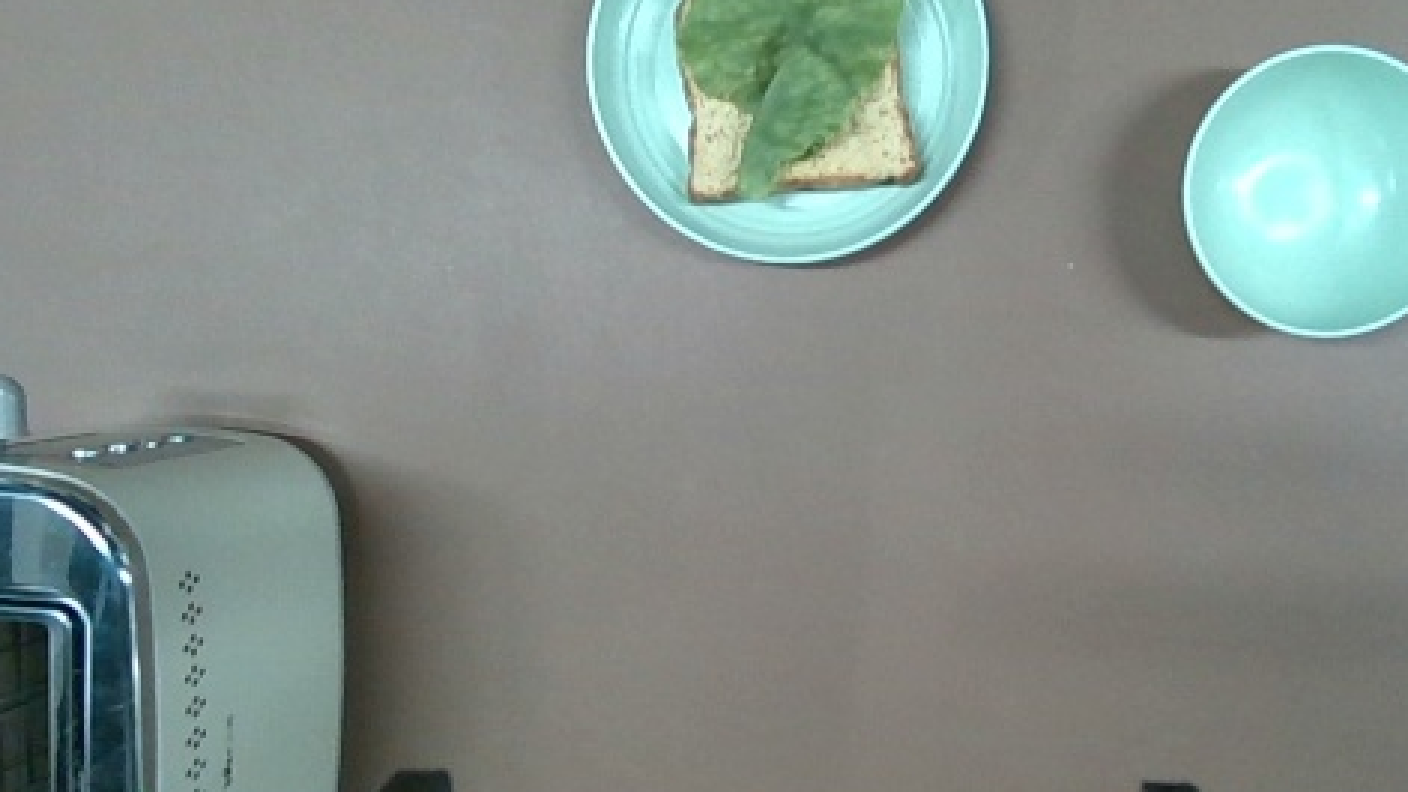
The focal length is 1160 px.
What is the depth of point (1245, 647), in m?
0.605
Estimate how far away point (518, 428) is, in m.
0.611
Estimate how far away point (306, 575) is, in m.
0.565
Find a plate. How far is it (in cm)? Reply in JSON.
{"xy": [805, 228], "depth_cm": 58.9}
